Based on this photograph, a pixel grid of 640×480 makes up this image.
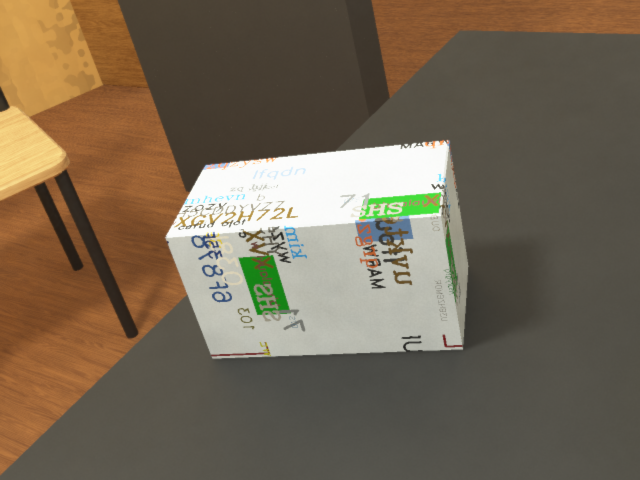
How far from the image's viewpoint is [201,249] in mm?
379

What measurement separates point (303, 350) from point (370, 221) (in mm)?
84

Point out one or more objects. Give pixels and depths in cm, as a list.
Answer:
- box (326, 253): 36.8 cm

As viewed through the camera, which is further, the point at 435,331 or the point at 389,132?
the point at 389,132

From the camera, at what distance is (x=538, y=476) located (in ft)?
1.06

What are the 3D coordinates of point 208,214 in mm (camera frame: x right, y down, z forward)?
(-51, -12, 386)

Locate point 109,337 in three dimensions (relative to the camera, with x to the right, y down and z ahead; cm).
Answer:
(-47.6, 22.1, 191.8)

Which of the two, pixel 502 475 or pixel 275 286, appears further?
pixel 275 286

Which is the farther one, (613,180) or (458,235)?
(613,180)

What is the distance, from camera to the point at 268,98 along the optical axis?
6.581ft

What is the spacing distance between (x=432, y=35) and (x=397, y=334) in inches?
106.14

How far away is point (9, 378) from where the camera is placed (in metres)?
1.87

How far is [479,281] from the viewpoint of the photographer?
0.42m

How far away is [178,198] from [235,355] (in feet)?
6.59

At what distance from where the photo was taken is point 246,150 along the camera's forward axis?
215.8 centimetres

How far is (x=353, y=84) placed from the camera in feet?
6.04

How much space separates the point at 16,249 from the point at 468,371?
2169mm

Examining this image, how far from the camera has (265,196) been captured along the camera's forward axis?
388 millimetres
